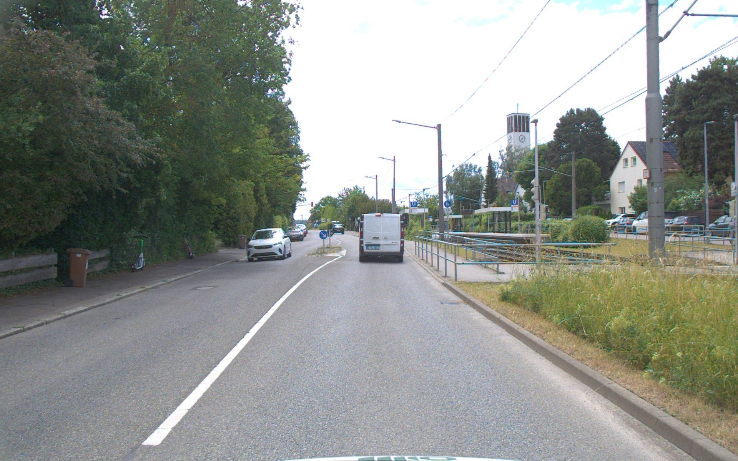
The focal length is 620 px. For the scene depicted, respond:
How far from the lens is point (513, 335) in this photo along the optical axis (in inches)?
347

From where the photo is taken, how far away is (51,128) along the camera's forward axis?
41.4 feet

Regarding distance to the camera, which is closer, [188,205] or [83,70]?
[83,70]

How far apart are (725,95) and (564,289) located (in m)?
61.3

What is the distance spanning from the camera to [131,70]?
58.8ft

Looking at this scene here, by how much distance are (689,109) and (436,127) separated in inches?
1361

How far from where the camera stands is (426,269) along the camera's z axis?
848 inches

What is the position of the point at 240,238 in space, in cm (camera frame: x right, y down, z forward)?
(-952, 81, 4407)

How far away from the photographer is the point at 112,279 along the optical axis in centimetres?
1829

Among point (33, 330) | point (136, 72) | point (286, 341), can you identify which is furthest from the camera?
point (136, 72)

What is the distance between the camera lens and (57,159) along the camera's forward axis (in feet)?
48.0

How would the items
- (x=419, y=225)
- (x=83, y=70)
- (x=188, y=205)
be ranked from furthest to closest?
(x=419, y=225) > (x=188, y=205) > (x=83, y=70)

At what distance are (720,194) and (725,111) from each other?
10.1m

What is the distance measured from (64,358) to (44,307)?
5.05m

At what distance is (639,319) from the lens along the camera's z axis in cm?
647

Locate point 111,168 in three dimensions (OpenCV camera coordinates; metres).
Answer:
(-6.54, -1.38, 15.37)

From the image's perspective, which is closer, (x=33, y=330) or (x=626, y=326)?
(x=626, y=326)

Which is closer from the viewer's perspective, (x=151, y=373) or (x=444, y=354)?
(x=151, y=373)

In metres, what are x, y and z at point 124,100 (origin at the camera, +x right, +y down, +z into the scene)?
(-7.21, -3.47, 17.85)

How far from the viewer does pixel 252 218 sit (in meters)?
50.5

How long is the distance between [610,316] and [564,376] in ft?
4.63

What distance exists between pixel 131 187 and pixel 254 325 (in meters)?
10.5

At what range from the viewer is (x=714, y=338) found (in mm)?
5385
